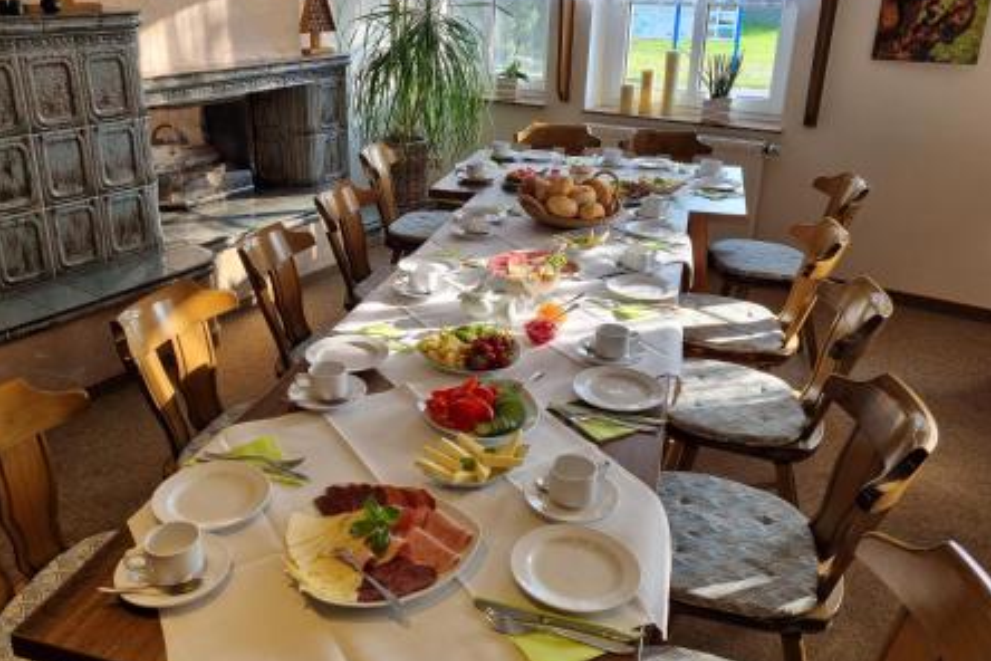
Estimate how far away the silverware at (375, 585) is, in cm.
104.8
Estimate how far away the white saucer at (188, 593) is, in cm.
108.1
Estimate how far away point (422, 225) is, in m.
3.240
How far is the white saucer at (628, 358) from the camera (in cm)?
172.9
